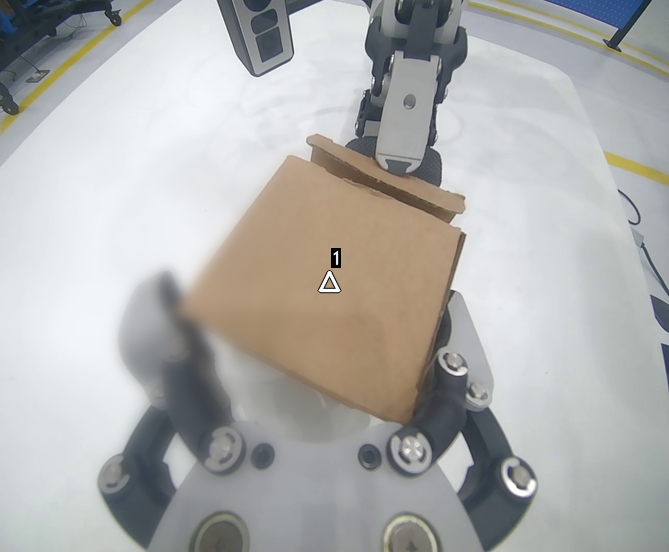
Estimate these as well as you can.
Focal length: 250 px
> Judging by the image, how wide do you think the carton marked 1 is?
About 8.5 cm.
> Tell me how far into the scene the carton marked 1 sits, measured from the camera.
About 9.0 cm.
